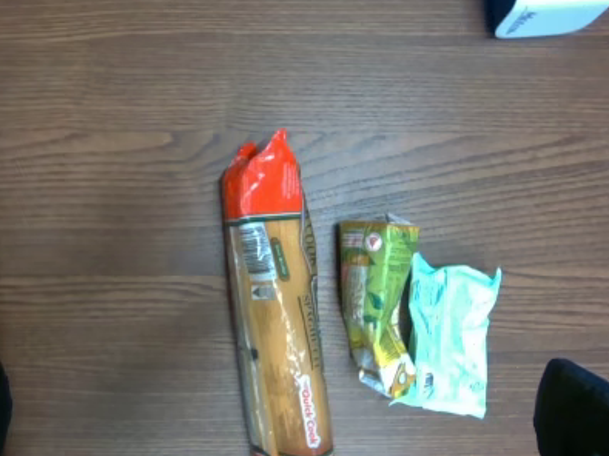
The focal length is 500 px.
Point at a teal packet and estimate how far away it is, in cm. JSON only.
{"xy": [452, 291], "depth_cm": 40.9}
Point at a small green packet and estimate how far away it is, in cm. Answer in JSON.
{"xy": [376, 241], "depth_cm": 37.9}
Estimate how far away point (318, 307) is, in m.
0.430
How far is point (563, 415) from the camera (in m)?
0.081
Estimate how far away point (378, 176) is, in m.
0.441
